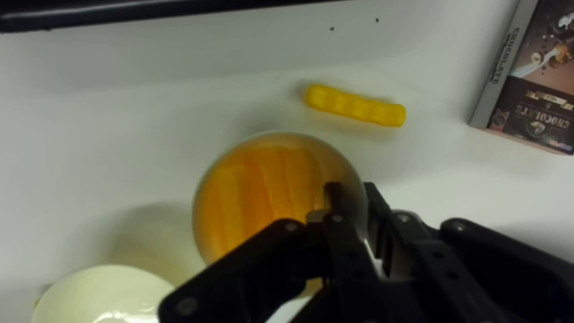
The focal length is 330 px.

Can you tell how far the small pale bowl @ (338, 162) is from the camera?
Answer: 16.8 cm
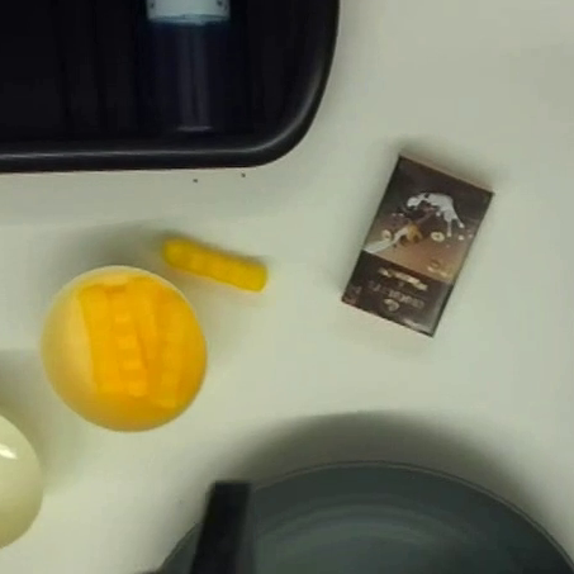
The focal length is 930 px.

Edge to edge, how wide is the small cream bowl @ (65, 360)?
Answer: 7.8 cm
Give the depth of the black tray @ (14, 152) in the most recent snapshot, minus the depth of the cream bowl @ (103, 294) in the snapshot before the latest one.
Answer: 25.9 cm
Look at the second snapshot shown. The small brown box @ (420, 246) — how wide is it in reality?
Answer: 4.8 cm
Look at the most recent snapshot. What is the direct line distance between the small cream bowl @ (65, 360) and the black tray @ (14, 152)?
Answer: 9.8 cm
